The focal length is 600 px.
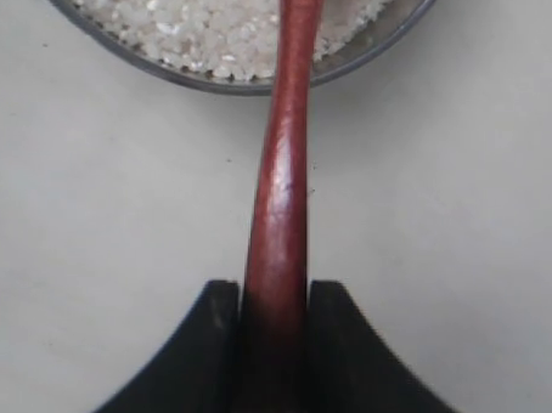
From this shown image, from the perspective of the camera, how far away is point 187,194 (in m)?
0.243

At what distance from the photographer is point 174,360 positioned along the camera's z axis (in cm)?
8.7

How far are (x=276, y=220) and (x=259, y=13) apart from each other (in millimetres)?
76

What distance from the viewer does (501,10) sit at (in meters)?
0.262

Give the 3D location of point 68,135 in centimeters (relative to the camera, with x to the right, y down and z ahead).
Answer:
(-7.5, -2.6, 21.6)

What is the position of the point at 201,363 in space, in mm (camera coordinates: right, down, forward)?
(-10, 22, 86)

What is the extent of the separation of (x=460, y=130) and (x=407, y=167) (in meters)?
0.031

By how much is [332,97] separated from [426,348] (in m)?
0.158

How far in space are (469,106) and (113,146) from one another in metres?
0.162

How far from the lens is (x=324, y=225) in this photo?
0.274 m

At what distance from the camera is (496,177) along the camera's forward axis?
301 millimetres

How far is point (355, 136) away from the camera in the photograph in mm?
261

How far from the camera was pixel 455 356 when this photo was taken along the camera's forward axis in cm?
34.4

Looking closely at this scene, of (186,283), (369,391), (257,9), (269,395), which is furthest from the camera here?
(186,283)

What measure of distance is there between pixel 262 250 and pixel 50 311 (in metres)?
0.162

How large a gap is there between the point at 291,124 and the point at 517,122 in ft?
0.701

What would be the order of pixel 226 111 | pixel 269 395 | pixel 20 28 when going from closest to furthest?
pixel 269 395
pixel 20 28
pixel 226 111

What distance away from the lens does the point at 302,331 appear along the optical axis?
0.106 m

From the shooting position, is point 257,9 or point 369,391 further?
point 257,9

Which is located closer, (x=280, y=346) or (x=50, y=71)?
(x=280, y=346)

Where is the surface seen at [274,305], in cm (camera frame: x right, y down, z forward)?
(0.0, 1.7, 10.5)

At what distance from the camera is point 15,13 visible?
0.635 ft

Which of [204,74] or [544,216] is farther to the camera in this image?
[544,216]
